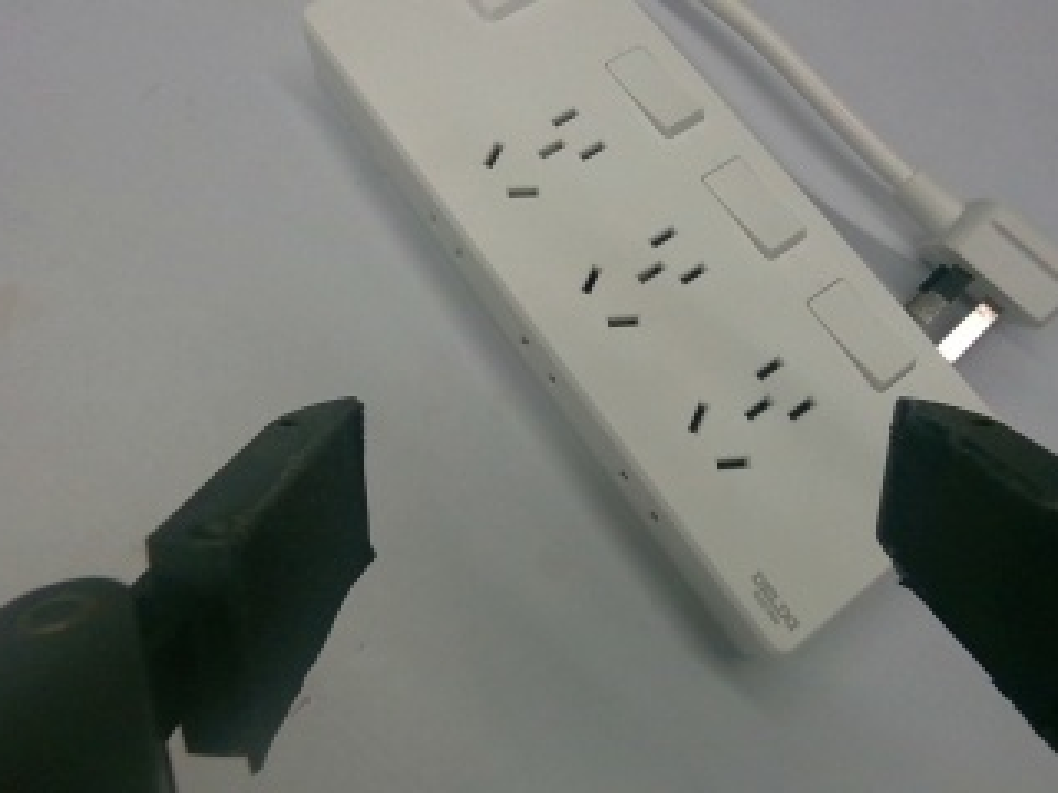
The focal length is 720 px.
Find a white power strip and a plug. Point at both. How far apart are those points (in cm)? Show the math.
White power strip: at (722, 345), depth ≈ 18.1 cm
Plug: at (983, 239), depth ≈ 18.7 cm
Difference across the image ≈ 7.6 cm
Depth difference = 18.7 - 18.1 = 0.6 cm
Distance = √(difference across the image² + depth difference²) = √(7.6² + 0.6²) = 7.6 cm
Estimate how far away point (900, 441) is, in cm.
9.3
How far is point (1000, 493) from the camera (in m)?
0.076
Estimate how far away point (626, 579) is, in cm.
18.8
